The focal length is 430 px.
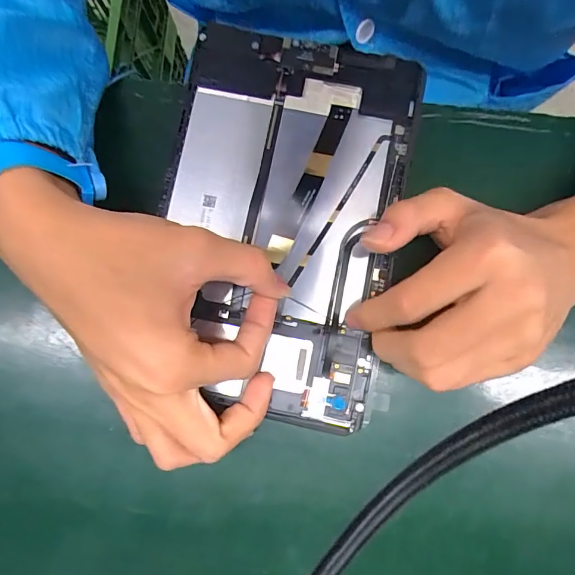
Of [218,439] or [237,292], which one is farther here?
[237,292]

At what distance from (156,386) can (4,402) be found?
0.517ft

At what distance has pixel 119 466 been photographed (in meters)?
0.28

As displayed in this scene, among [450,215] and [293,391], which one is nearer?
[450,215]

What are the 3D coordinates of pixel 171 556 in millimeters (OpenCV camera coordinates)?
(-74, 172, 275)

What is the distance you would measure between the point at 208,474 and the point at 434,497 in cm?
14.7

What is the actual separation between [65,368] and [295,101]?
23.9cm

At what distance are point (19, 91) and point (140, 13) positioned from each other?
0.55 metres

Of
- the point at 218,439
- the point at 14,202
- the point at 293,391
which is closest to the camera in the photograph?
the point at 14,202

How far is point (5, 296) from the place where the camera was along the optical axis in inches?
11.74

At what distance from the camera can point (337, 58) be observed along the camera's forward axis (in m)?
0.28

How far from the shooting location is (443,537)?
27.2cm

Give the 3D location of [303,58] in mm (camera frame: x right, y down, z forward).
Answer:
(11, -151, 285)

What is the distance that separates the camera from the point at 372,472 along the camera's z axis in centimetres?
28.2

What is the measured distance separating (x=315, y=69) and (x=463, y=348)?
201 mm

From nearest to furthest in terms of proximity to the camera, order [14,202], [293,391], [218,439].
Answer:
[14,202], [218,439], [293,391]

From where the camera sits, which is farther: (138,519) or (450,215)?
(138,519)

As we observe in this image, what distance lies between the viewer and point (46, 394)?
0.956 ft

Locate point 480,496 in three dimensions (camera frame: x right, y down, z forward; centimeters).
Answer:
(12.4, 13.4, 27.7)

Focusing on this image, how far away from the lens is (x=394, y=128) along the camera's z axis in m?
0.28

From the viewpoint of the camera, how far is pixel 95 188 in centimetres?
24.6

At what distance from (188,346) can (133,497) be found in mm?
139

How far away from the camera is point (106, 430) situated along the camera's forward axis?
0.29m
